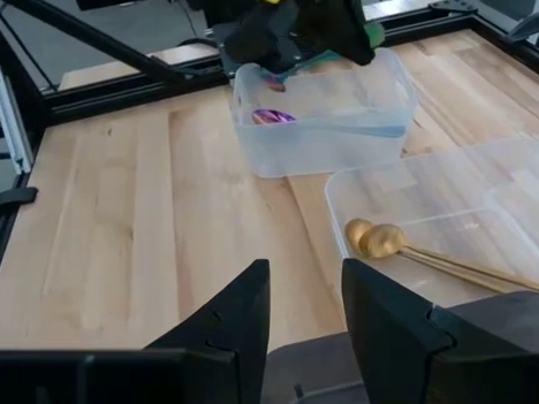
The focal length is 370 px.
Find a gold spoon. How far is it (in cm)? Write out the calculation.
Position in the image: (377, 242)
Endpoints: (345, 232), (537, 282)
Apparent size = √((537 − 345)² + (282 − 232)²) = 198 px
Actual size ≈ 17.3 cm
Distance from the camera = focal length × actual size ÷ apparent size = 370 × 17.3 ÷ 198 = 32.3 cm
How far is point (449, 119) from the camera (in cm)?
49.6
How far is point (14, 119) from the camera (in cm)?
52.2
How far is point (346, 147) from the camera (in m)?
0.425
